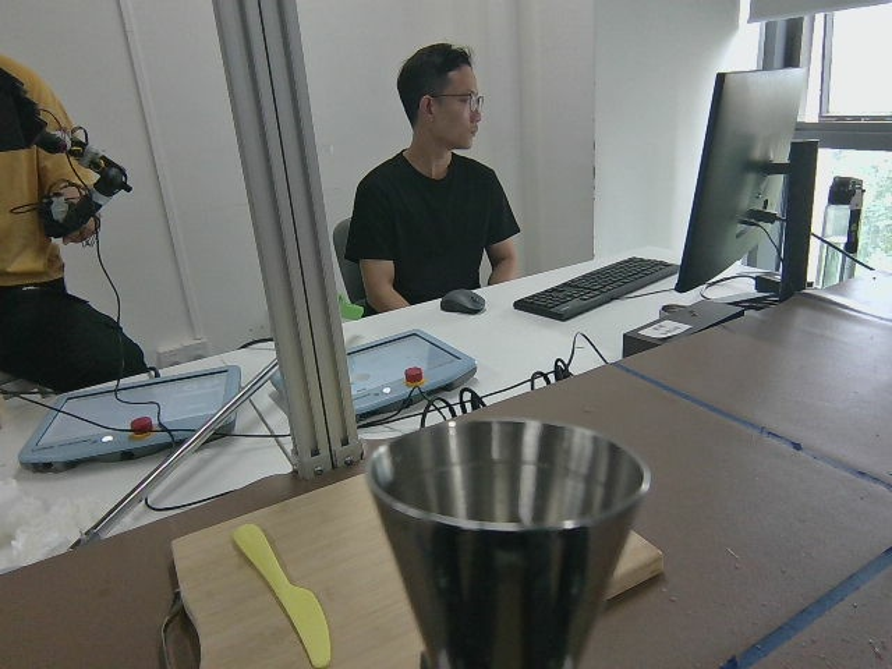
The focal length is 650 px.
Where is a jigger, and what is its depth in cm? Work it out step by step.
Pixel: (496, 586)
Endpoints: (390, 544), (623, 544)
Apparent size = 623 - 390 = 233 px
Real size ~ 8.1 cm
Depth = focal length * real size / apparent size = 650 * 8.1 / 233 = 22.6 cm
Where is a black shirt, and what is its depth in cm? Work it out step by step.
Pixel: (425, 223)
Endpoints: (366, 176), (481, 257)
Apparent size = sqrt((481 - 366)**2 + (257 - 176)**2) = 141 px
Real size ~ 40.2 cm
Depth = focal length * real size / apparent size = 650 * 40.2 / 141 = 185.3 cm
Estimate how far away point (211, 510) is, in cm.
60.7
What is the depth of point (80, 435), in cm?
94.7
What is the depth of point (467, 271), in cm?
189.9
